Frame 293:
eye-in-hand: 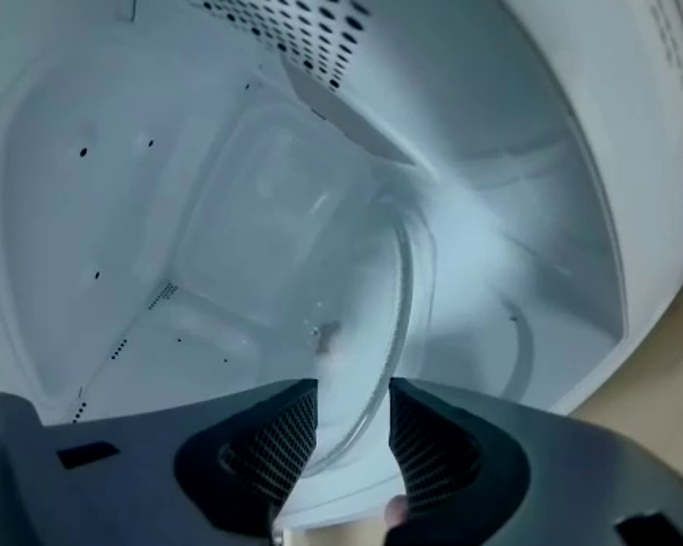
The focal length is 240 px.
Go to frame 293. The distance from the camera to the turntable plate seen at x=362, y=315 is 7.3 inches.
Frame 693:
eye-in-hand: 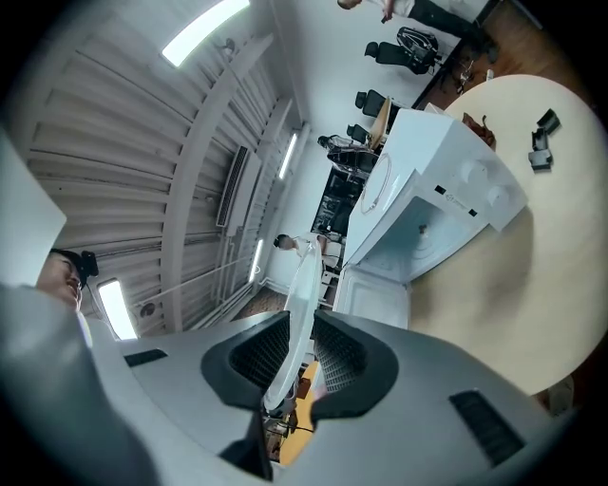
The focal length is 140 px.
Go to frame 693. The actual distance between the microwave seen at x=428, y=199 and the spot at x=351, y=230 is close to 12.2 inches.
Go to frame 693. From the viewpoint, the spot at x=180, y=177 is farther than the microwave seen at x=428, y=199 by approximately 45.7 inches.
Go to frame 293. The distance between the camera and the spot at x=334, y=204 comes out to 9.1 inches.
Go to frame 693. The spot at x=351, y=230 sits 20.1 inches from the camera.
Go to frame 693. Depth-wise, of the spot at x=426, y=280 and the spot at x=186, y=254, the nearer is the spot at x=426, y=280.
